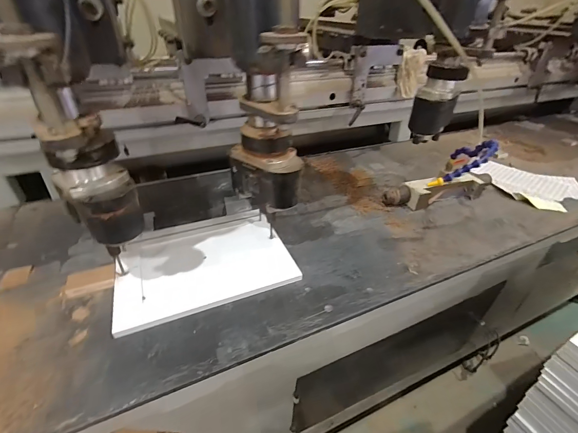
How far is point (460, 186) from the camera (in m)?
0.693
